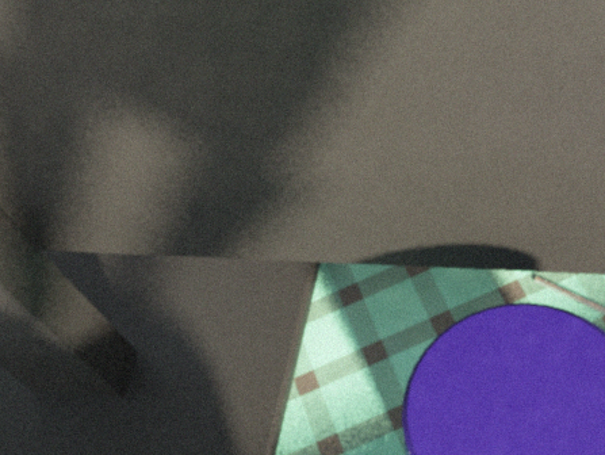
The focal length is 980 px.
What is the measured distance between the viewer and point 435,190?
31.8 cm

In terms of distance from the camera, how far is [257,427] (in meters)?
0.46

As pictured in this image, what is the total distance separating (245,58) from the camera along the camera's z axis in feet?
0.93

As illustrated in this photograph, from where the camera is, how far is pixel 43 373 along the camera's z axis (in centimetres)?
47.8

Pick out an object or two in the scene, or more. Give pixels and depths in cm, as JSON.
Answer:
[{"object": "monitor", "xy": [256, 118], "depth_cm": 30.6}]

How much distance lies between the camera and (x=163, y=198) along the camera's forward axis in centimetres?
36.1

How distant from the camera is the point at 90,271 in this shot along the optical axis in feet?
1.76

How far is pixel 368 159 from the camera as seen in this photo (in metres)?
0.31

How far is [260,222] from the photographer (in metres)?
0.36
